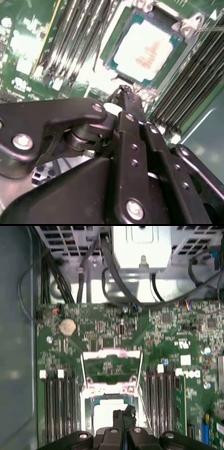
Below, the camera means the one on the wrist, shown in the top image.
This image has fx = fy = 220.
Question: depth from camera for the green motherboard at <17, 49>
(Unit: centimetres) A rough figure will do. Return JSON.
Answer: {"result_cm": 21}

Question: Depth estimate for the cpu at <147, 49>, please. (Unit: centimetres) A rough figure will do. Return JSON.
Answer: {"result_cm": 20}

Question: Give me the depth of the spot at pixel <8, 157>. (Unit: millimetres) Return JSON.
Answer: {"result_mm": 66}

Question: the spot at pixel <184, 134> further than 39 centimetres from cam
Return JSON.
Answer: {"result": false}

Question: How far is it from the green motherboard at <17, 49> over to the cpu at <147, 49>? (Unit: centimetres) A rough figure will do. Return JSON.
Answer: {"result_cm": 12}

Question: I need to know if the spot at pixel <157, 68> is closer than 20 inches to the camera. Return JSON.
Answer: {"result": true}

